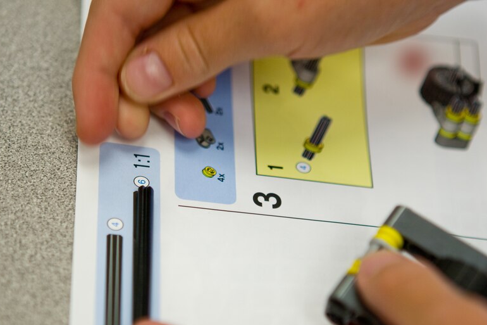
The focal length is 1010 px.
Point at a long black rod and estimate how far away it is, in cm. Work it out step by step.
Position in the image: (141, 251)
Edge pixels: (135, 323), (143, 186)
Size in the image = √((143 − 135)² + (323 − 186)²) = 137 px
Physical size ≈ 4.8 cm
Distance = focal length × physical size / size in the image = 1010 × 4.8 / 137 = 35.4 cm
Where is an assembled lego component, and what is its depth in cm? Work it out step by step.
Position in the image: (422, 248)
Edge pixels: (327, 303), (480, 251)
Size in the image = √((480 − 327)² + (303 − 251)²) = 162 px
Physical size ≈ 5.4 cm
Distance = focal length × physical size / size in the image = 1010 × 5.4 / 162 = 33.7 cm
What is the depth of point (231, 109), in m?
0.405
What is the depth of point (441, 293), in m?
0.309
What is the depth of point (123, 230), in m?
0.358
